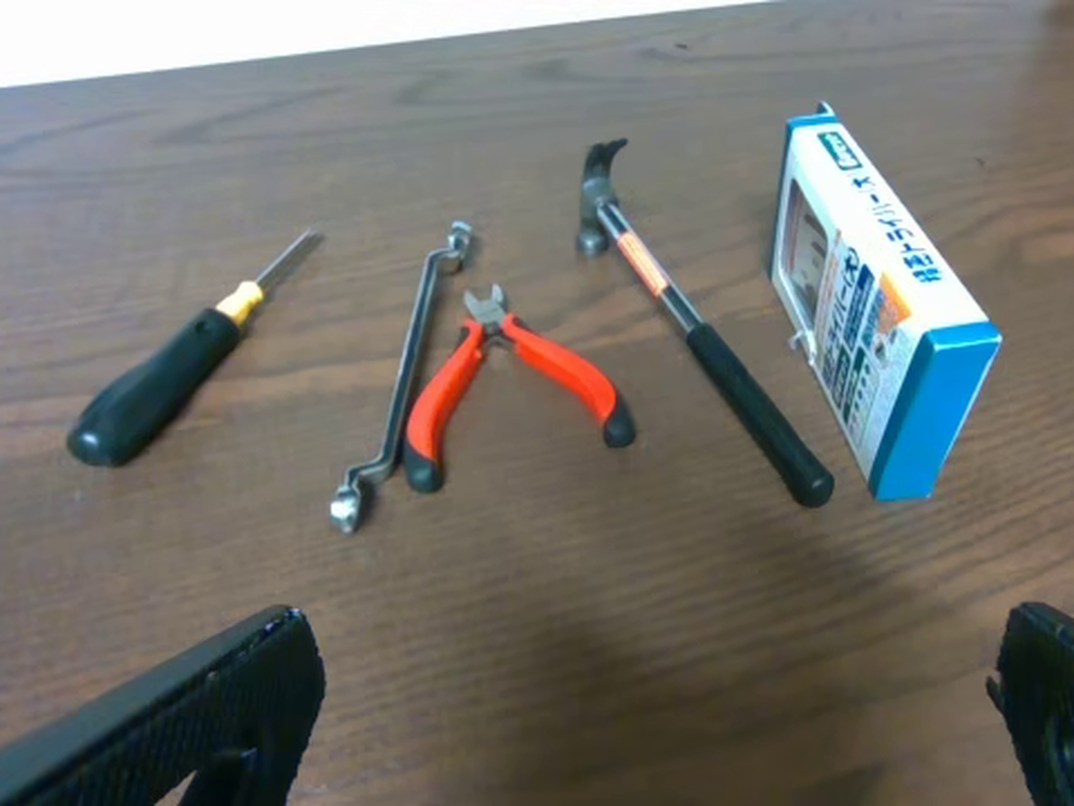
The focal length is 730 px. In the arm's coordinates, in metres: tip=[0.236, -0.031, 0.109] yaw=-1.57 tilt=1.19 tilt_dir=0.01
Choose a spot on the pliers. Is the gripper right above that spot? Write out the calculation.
Pliers: at (488, 325)
Spot straight below the gripper: below the image
Error right in the image: about -0.068 m
Error up in the image: about 0.191 m
Image right, in the arm's axes = (cos(yaw), sin(yaw)) = (cos(-1.57), sin(-1.57)) = (0.001, -1.000)
Image up, in the arm's axes = (-sin(yaw), cos(yaw)) = (1.000, 0.001)
Move = error right * image right + error up * image up = -0.068 * (0.001, -1.000) + 0.191 * (1.000, 0.001) = (0.191, 0.068) m
Goal = tip + move = (0.236, -0.031) + (0.191, 0.068) = (0.427, 0.037) m
Length of the move = sqrt(0.191^2 + 0.068^2) = 0.203 m
Lined up (within 0.02 m)? 0.203 >= 0.02, so no
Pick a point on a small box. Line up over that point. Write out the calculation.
Small box: at (898, 336)
Spot straight below the gripper: below the image
Error right in the image: about 0.074 m
Error up in the image: about 0.124 m
Image right, in the arm's axes = (cos(yaw), sin(yaw)) = (cos(-1.57), sin(-1.57)) = (0.001, -1.000)
Image up, in the arm's axes = (-sin(yaw), cos(yaw)) = (1.000, 0.001)
Move = error right * image right + error up * image up = 0.074 * (0.001, -1.000) + 0.124 * (1.000, 0.001) = (0.124, -0.074) m
Goal = tip + move = (0.236, -0.031) + (0.124, -0.074) = (0.360, -0.105) m
Length of the move = sqrt(0.124^2 + (-0.074)^2) = 0.144 m
Lined up before moving (within 0.02 m)? 0.144 >= 0.02, so no
